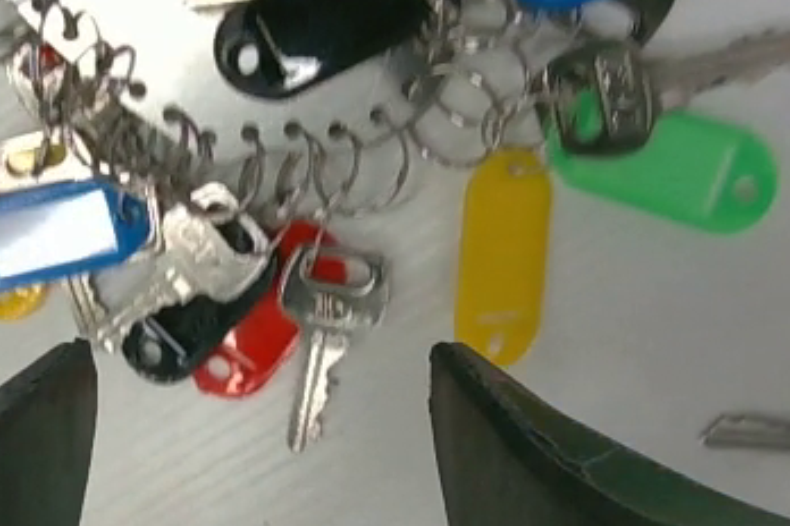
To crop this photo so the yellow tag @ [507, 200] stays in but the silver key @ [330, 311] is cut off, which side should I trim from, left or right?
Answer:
Left
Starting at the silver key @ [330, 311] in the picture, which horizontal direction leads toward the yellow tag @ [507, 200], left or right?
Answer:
Right
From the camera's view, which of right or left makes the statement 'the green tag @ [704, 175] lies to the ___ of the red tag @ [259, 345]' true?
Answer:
Right
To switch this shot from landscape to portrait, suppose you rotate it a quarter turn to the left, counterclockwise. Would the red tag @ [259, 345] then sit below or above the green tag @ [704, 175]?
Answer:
Below
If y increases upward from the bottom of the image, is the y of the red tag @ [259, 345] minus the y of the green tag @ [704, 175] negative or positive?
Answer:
Negative
